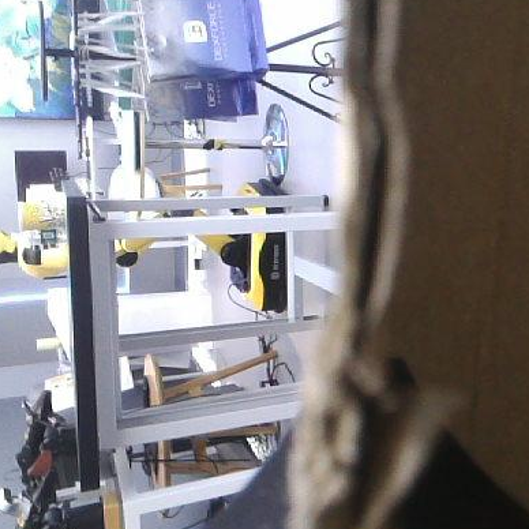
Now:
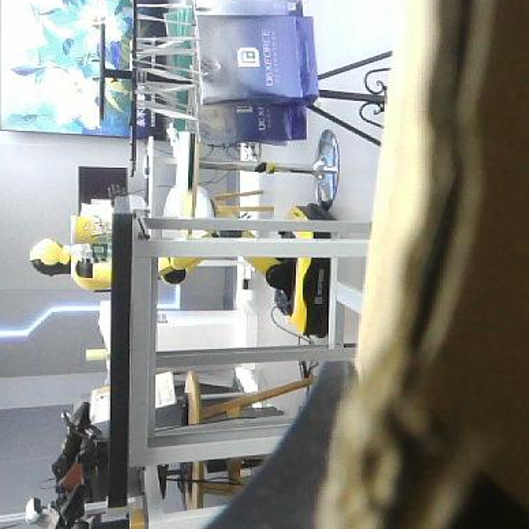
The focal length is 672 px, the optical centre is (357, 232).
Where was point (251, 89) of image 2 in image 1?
[199, 64]
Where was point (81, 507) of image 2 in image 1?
[52, 494]
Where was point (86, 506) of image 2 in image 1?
[58, 492]
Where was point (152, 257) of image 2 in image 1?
[108, 239]
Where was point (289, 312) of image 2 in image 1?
[246, 289]
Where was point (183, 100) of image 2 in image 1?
[127, 77]
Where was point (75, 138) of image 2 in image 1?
[9, 121]
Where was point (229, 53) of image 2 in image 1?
[175, 28]
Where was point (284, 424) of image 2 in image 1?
[246, 400]
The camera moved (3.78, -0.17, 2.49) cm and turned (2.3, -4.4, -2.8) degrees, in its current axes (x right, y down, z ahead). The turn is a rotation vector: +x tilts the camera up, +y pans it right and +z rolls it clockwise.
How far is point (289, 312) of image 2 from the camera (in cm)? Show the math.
Same point in image 1: (246, 289)
Lens distortion: small
With the camera's turn undone = (246, 289) rotated by (-2.3, 4.4, 2.8) degrees = (295, 311)
Disparity in x = 295 - 289 = 6 px, too small to triangulate
Depth by eye ≈ 492.2 cm
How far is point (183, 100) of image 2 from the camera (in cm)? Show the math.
Same point in image 1: (127, 77)
Lens distortion: small
With the camera's turn undone = (127, 77) rotated by (-2.3, 4.4, 2.8) degrees = (192, 99)
Disparity in x = 192 - 183 = 9 px, too small to triangulate
Depth by eye ≈ 273.1 cm
